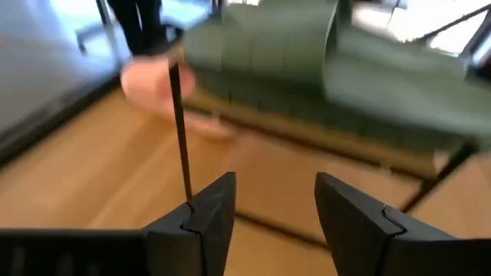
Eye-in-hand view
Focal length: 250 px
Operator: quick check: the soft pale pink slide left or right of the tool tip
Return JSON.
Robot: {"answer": "left"}
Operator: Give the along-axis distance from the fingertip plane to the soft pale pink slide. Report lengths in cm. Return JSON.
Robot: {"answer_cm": 31.2}
